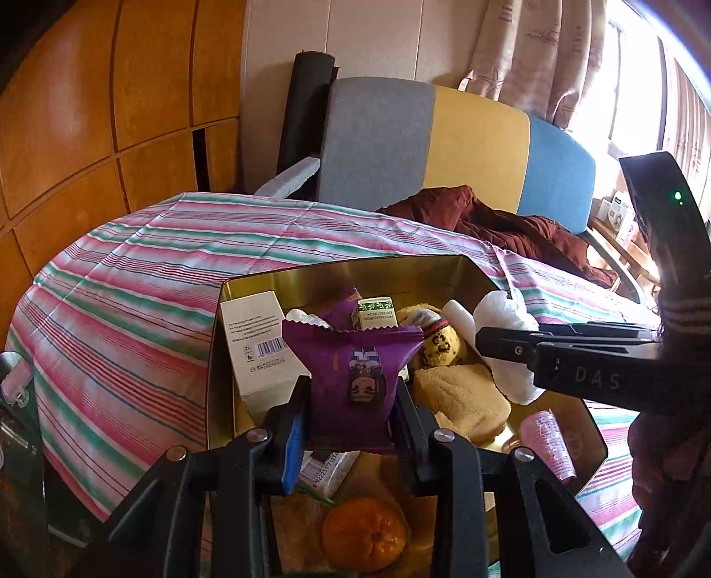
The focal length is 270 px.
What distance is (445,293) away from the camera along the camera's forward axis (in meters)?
0.325

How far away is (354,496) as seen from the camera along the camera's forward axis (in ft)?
0.465

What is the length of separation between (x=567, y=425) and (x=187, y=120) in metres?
1.252

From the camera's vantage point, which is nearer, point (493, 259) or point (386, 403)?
point (386, 403)

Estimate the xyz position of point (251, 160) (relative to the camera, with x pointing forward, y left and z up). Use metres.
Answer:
(1.181, 0.498, 0.768)

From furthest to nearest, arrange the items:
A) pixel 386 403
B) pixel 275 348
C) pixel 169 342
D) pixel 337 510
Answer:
pixel 169 342, pixel 275 348, pixel 337 510, pixel 386 403

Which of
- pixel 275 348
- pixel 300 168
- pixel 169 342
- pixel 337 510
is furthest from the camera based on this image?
pixel 300 168

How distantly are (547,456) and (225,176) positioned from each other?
1.361 meters

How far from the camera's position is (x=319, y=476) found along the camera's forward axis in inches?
5.18

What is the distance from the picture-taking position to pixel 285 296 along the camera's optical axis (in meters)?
0.281

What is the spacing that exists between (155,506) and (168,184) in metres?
1.045

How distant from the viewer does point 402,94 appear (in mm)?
730

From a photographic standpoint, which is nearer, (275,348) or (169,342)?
(275,348)

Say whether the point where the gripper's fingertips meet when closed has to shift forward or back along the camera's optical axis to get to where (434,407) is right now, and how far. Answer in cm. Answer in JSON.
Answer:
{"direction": "forward", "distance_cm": 5.0}

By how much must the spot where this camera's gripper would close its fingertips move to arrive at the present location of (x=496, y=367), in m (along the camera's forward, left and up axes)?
(0.014, -0.088, 0.001)

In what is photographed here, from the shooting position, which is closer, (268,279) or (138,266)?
(268,279)

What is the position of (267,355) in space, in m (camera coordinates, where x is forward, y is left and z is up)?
(0.185, 0.058, -0.031)

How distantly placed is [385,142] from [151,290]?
2.833ft

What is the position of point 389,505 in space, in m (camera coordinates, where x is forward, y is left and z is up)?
(0.125, -0.023, -0.110)

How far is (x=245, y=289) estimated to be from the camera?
0.256m

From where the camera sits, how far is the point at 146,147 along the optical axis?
572 mm

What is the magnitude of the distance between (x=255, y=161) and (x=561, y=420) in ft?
4.862

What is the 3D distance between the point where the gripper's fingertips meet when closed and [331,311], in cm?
13.2

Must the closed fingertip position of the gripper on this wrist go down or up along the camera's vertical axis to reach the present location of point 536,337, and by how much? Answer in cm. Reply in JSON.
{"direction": "up", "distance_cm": 2.1}

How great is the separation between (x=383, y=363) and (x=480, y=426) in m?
0.125

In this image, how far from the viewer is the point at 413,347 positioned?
10.2cm

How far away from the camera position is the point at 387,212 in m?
0.577
